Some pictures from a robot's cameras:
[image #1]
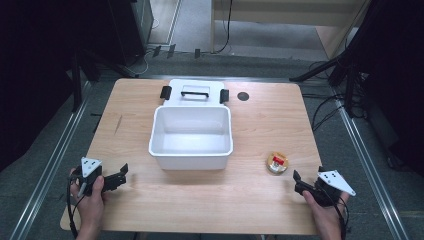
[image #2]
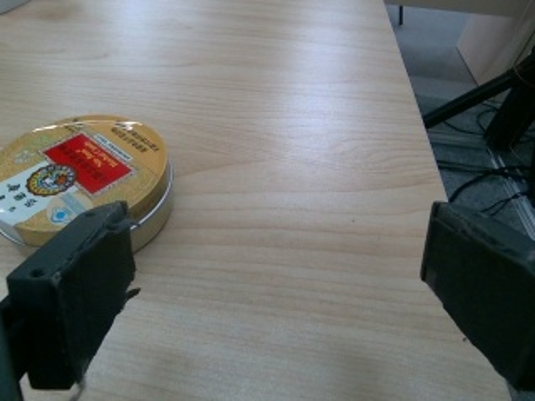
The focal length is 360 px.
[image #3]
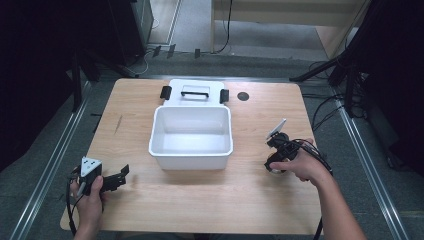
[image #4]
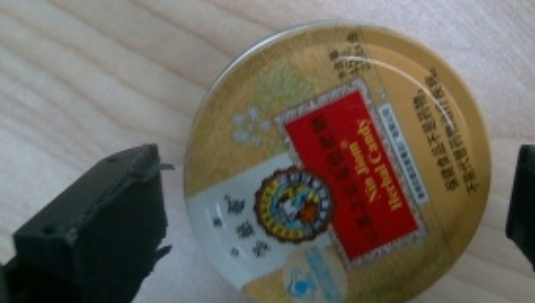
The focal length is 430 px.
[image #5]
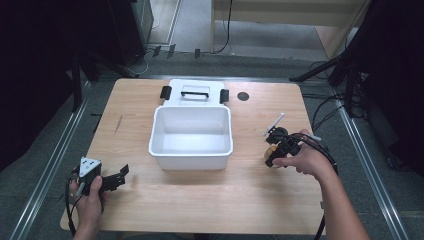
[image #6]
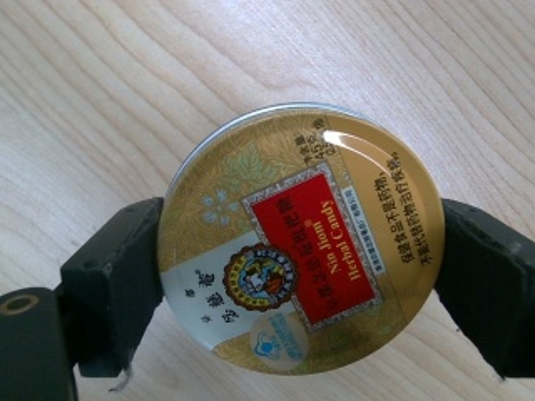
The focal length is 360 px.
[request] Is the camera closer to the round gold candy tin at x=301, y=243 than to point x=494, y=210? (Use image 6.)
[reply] yes
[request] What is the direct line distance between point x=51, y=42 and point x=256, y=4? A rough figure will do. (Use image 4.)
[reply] 2 inches
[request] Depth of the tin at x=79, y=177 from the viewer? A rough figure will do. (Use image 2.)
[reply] 5 inches
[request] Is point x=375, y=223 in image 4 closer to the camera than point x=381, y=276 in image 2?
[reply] yes
